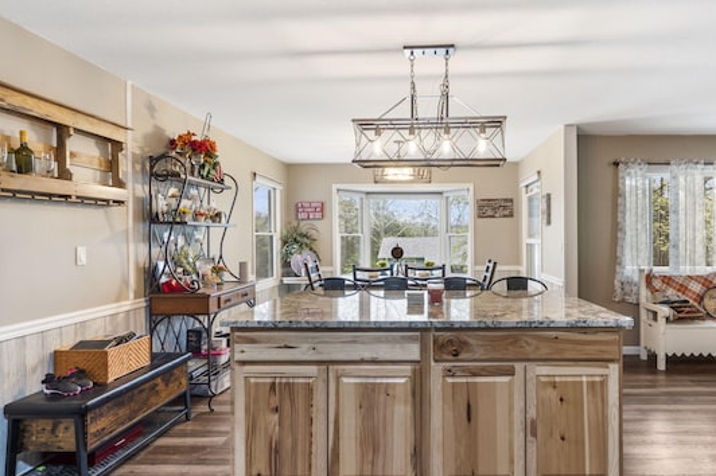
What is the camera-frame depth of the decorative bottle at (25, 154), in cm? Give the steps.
Opposite edges: (23, 129), (25, 174)
Physical size across the view ~ 22.2 cm
Size in the image = sqrt((25 - 23)**2 + (174 - 129)**2) = 45 px
Focal length ~ 500 px
Distance from the camera = focal length * physical size / size in the image = 500 * 22.2 / 45 = 246.7 cm
